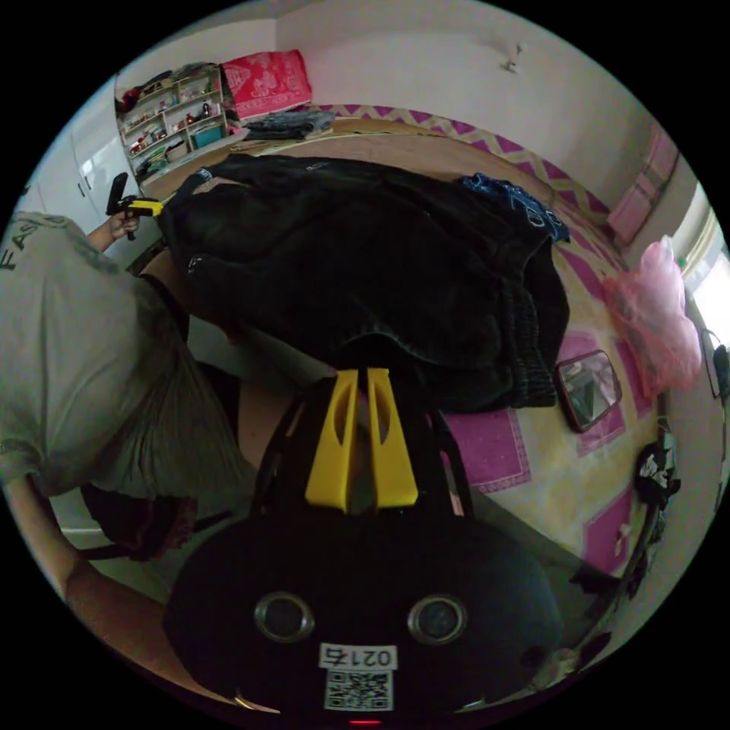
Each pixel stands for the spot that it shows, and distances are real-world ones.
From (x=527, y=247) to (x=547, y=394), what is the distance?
1.077 ft

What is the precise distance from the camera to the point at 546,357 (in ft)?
0.830

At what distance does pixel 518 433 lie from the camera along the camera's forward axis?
0.246 metres

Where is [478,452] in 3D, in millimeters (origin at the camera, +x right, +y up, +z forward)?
(143, -102, 240)

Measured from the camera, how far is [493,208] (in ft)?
1.257

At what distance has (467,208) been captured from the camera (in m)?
0.374

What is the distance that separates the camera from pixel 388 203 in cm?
29.8

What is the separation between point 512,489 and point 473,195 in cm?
63.6

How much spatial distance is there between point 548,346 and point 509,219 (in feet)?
1.183

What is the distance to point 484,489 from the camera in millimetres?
222

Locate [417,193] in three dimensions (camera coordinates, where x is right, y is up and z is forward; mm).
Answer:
(120, 410, 386)

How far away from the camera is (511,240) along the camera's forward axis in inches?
13.26

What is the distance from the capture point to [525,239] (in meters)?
0.346

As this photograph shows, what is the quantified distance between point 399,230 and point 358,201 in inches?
4.26

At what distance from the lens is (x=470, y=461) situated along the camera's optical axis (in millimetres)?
236

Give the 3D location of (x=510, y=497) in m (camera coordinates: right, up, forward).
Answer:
(0.191, -0.166, 0.216)

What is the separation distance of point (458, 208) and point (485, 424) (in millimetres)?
447

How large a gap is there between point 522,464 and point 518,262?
0.340 m
